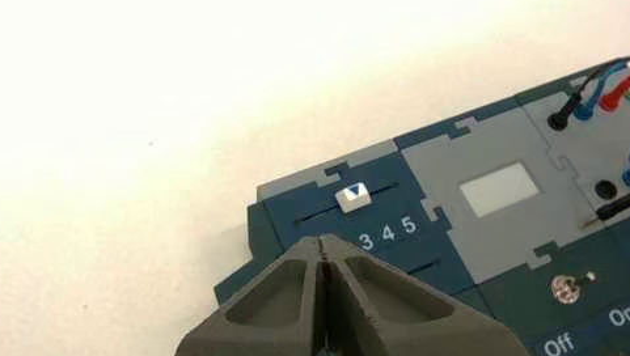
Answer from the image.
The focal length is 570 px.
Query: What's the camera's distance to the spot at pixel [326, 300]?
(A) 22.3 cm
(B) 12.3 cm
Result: B
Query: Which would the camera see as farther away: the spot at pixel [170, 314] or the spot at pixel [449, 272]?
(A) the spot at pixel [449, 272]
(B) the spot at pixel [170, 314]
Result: B
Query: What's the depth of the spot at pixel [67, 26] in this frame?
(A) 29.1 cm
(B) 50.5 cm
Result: B
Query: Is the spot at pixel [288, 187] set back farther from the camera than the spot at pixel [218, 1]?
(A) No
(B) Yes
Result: A
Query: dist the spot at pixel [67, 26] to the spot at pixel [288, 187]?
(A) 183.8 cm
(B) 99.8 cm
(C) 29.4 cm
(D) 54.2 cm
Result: C
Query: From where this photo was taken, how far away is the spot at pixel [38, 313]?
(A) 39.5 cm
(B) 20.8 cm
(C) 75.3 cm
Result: A
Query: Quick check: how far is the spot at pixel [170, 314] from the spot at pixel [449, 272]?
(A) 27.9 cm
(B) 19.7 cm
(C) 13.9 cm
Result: B
